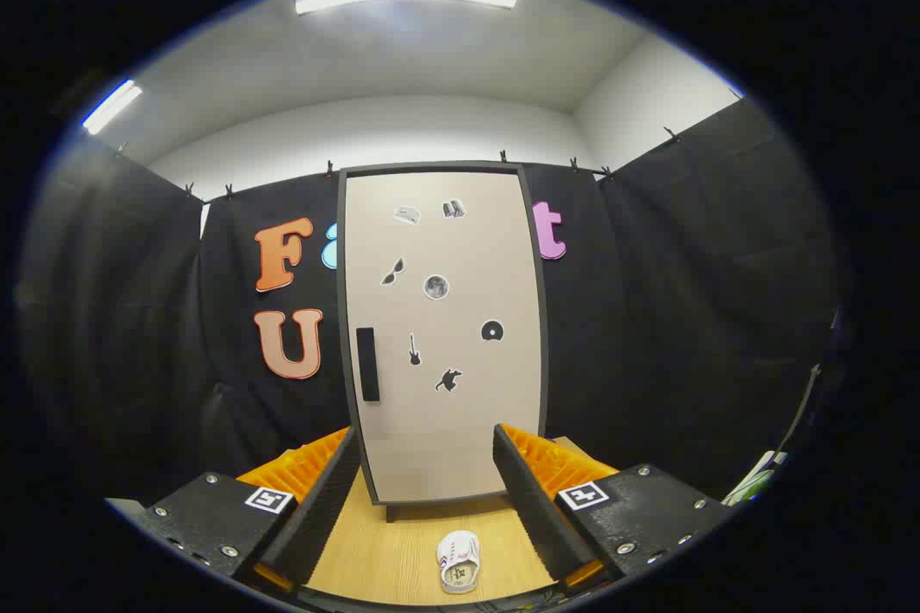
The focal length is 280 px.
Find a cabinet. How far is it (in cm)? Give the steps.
Position in the image: (443, 335)
Edge pixels: (348, 338), (542, 328)
Span in the image = √((542 - 348)² + (338 - 328)²) = 194 px
Actual span ≈ 34.4 cm
Depth = focal length × actual span / span in the image = 280 × 34.4 / 194 = 49.6 cm
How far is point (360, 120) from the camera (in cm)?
112.9
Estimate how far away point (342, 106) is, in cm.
113.4
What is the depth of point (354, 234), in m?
0.473
